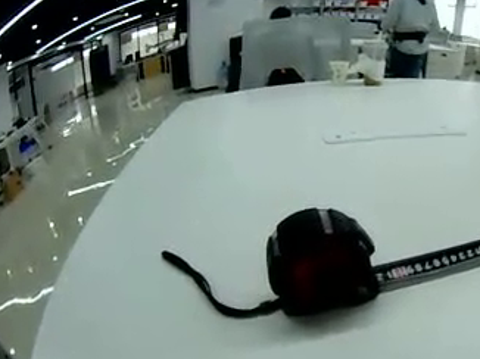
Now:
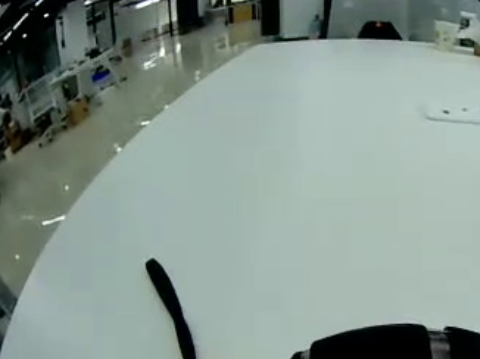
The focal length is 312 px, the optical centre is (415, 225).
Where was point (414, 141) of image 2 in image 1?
[319, 159]
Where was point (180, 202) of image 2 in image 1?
[171, 219]
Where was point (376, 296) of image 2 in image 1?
hidden
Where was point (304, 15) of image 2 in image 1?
[211, 64]
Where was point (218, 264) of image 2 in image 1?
[211, 244]
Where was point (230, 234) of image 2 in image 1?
[214, 229]
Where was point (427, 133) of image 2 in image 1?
[328, 152]
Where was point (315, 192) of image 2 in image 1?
[261, 198]
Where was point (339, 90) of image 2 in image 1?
[262, 133]
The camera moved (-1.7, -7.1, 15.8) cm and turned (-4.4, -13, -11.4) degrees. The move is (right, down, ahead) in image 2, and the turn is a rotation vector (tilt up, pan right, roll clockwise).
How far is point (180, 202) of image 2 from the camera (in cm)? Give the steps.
Same point in image 1: (171, 219)
Lens distortion: too large to triangulate
Estimated depth: about 23.4 cm
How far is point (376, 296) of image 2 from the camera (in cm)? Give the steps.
Same point in image 1: hidden, so can't triangulate
Estimated depth: about 19.3 cm
